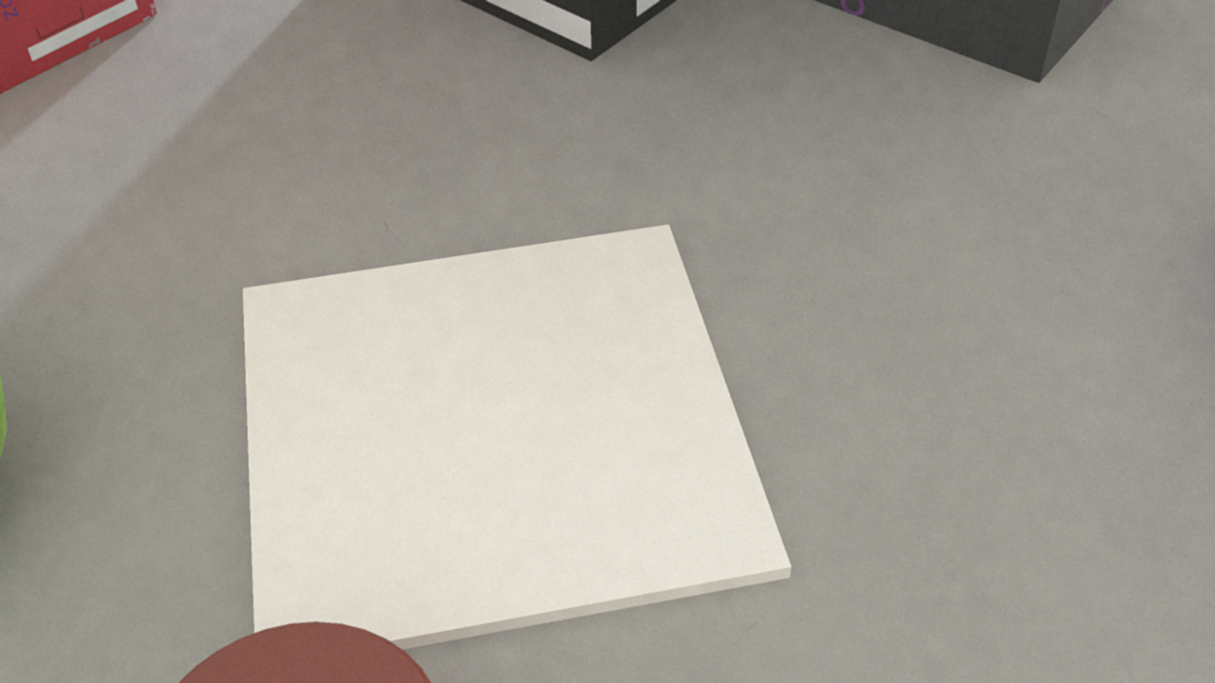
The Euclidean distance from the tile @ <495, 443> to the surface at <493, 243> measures 69 mm.
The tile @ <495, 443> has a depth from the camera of 303 mm.
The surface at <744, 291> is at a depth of 340 mm.
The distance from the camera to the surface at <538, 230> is 357 mm.
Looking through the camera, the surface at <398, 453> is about 302 mm away.
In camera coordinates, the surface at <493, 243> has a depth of 354 mm.
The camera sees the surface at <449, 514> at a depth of 290 mm.
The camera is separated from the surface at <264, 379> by 318 mm.
